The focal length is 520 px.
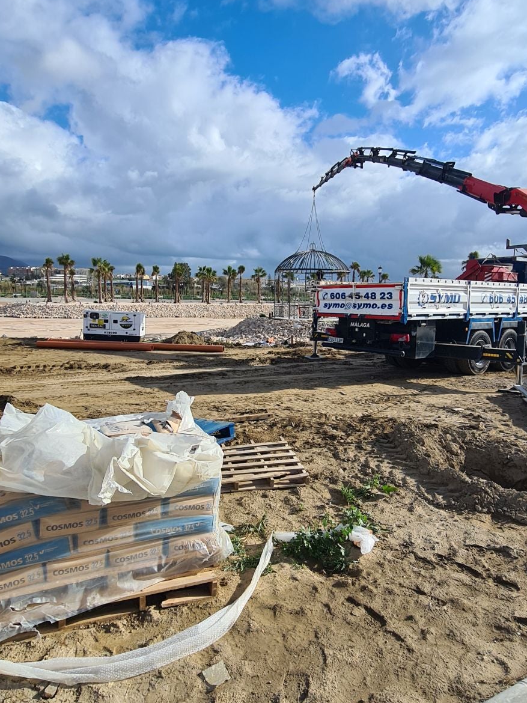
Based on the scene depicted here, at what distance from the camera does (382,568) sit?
12.9 ft

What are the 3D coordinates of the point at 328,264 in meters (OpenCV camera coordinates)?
(3.75, -4.84, 29.45)

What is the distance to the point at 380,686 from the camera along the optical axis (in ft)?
8.87

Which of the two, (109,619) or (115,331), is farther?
(115,331)

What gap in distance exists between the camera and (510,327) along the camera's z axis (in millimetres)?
12492

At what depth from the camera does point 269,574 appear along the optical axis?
150 inches

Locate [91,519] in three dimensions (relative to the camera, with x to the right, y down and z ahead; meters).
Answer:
(-1.02, 1.01, 3.12)

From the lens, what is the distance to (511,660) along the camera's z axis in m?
2.84

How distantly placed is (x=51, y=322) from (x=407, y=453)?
2978 centimetres

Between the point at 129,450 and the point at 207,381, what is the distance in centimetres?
894

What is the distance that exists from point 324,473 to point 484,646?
9.80ft

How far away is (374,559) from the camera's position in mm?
4061

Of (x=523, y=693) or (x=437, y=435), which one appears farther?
(x=437, y=435)

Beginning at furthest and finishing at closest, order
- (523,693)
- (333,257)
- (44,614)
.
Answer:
(333,257) → (44,614) → (523,693)

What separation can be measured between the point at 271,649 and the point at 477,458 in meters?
4.12

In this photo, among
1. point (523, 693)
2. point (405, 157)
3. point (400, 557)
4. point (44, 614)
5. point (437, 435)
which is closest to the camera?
point (523, 693)

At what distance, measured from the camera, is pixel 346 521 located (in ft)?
15.2

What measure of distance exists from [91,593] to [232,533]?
1.48 meters

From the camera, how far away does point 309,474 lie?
19.2 ft

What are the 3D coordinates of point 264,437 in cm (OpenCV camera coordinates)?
(3, 122, 728)

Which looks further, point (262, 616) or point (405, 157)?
point (405, 157)

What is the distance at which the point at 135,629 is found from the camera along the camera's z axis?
10.5 feet

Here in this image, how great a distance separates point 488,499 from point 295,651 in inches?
116
